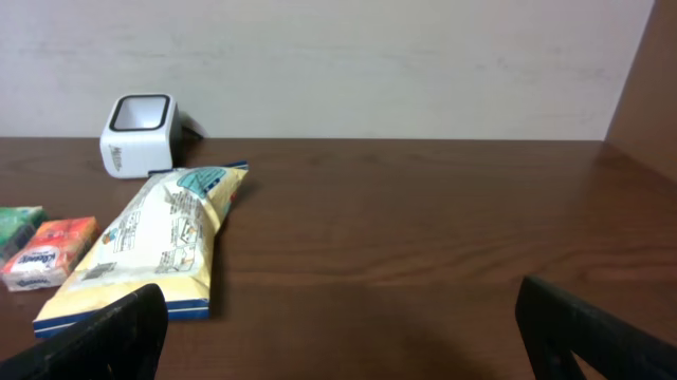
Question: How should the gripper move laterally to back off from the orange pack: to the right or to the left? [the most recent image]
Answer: Right

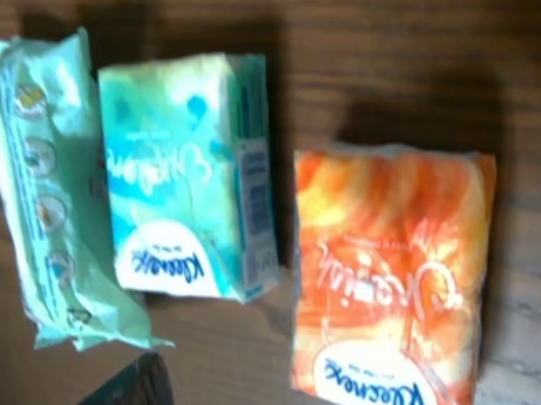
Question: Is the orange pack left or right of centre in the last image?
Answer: Right

